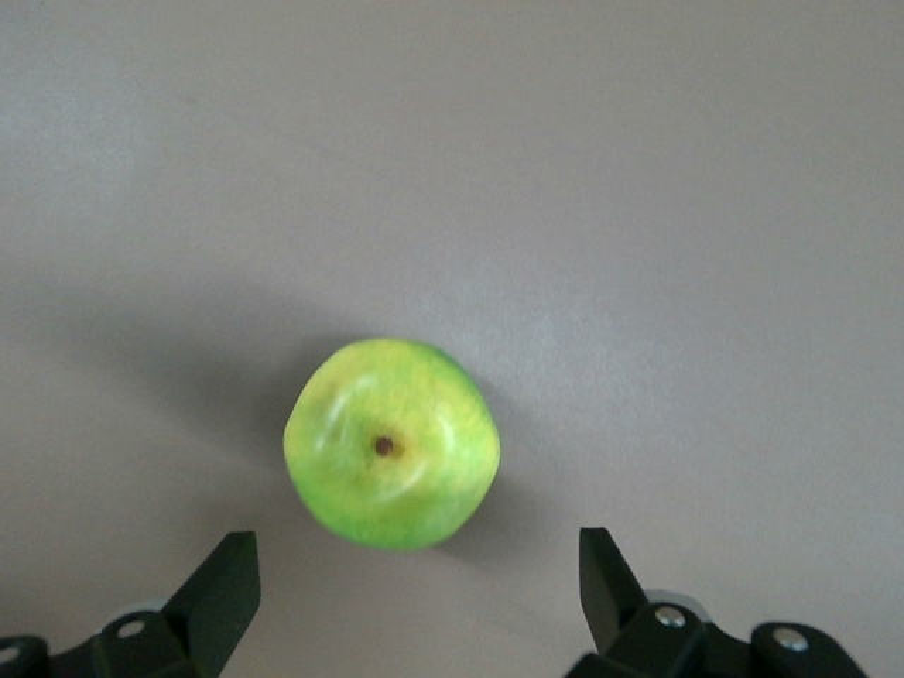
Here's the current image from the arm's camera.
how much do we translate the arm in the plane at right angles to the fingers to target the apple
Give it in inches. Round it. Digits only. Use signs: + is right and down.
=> [0, -1]
